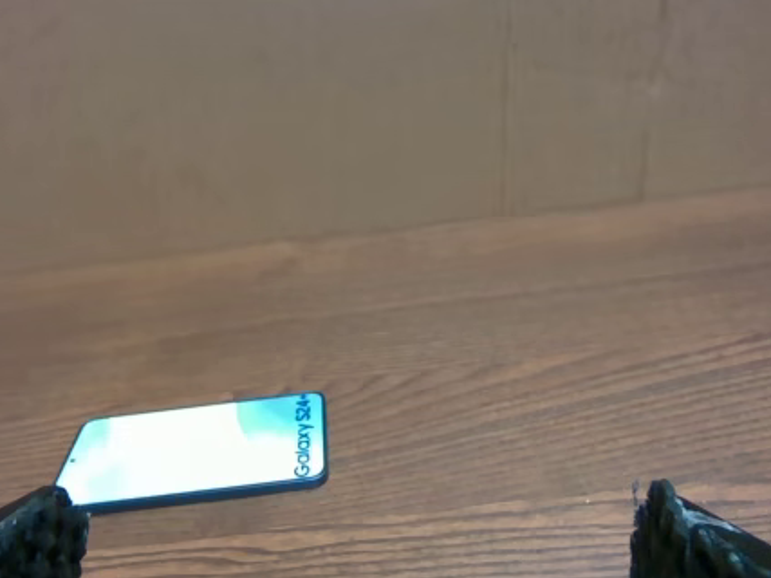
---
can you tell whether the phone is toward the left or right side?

left

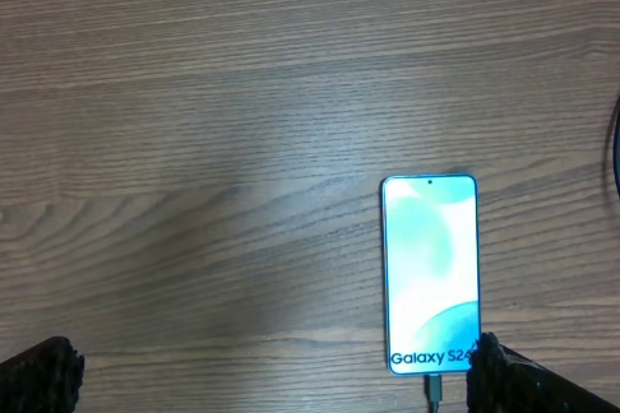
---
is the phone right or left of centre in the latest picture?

right

